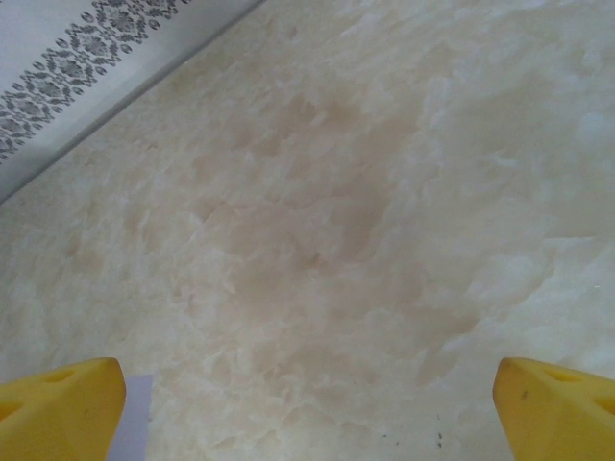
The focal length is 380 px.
Looking at the gripper, is the paper at [140, 416] off to its left or its right? left
Depth reading at the paper at [140, 416]? [inches] ~13.3 inches
